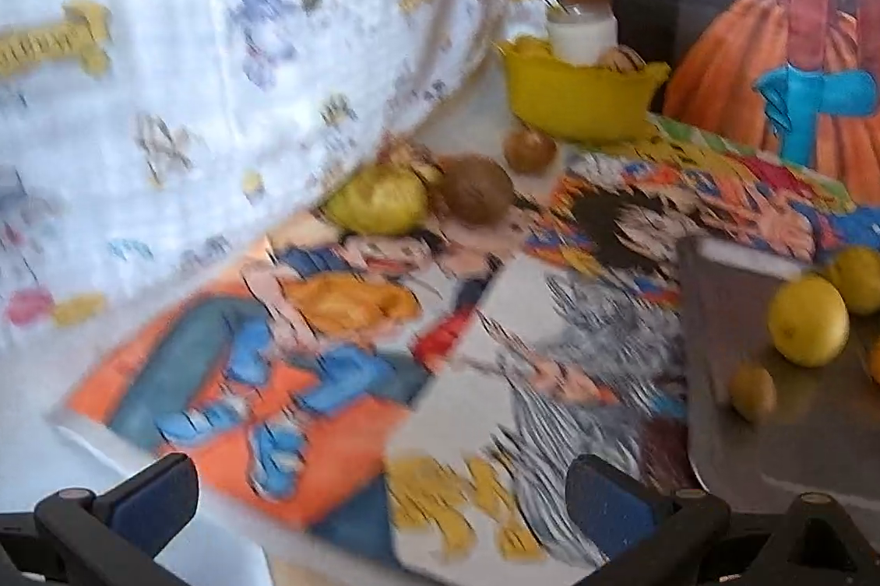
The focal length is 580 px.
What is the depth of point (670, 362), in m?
0.305
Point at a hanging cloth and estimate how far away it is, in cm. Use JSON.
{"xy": [66, 52], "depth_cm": 17.5}
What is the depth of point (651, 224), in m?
0.461
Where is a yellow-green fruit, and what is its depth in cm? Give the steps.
Pixel: (381, 200)
Endpoints: (375, 164), (375, 234)
Apparent size = 234 - 164 = 70 px
Actual size ≈ 5.0 cm
Distance = focal length · actual size / apparent size = 580 · 5.0 / 70 = 41.4 cm
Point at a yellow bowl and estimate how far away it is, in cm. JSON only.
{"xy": [580, 107], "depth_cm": 58.3}
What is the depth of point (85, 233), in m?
0.218
